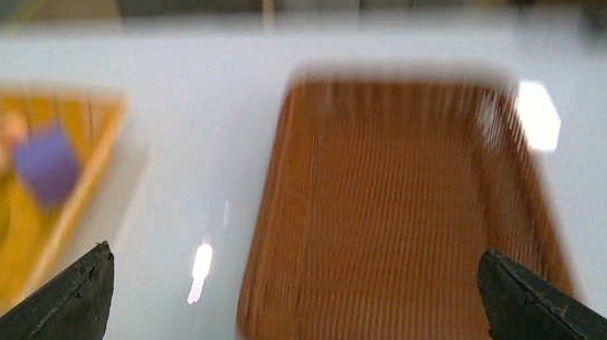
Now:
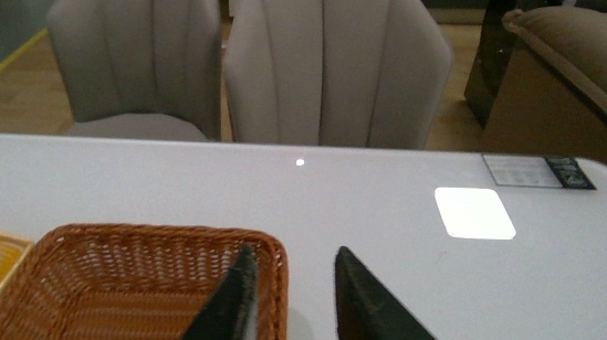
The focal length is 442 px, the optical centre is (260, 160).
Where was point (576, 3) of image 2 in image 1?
out of view
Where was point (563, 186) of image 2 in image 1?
[591, 47]
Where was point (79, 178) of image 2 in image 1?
[143, 59]
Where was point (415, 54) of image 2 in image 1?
out of view
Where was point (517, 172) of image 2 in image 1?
[545, 36]
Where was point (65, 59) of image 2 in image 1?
out of view
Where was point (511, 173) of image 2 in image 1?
[539, 38]
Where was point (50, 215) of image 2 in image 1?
[126, 87]
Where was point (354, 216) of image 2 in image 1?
hidden
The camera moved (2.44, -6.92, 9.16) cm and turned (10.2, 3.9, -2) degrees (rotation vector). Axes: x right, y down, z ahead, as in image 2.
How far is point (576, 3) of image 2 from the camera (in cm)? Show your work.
Match in image 1: out of view, so can't triangulate
Depth: about 142.7 cm
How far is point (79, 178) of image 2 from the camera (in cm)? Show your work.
Match in image 1: (143, 59)
Lens distortion: small
With the camera's turn undone = (143, 59) rotated by (-10.2, -3.9, 2) degrees = (116, 134)
Disparity in y = 134 - 178 = -44 px
Pixels from centre = 134 - 160 = -26 px
Depth = (focal length * move down - pixels from centre * move ahead) / disparity = (442 * (-6.92) - (-26) * 9.16) / (-44) = (-3058.64 - (-238.16)) / (-44) = -2820.48 / (-44) = 64.1 cm
